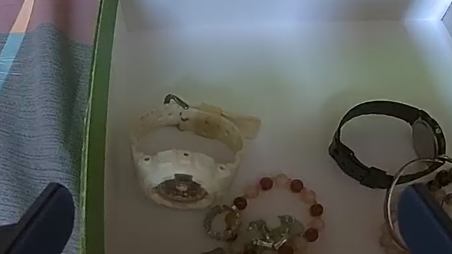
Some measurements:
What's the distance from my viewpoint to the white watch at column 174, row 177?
Approx. 19.0 cm

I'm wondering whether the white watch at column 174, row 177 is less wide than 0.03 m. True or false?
False

